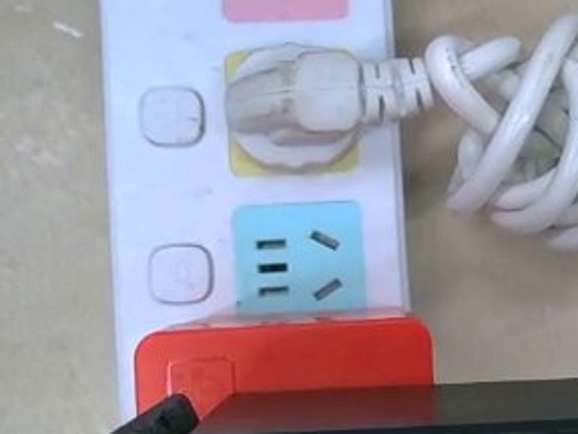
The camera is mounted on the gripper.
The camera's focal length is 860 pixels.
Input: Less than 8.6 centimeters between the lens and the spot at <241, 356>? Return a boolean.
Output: false
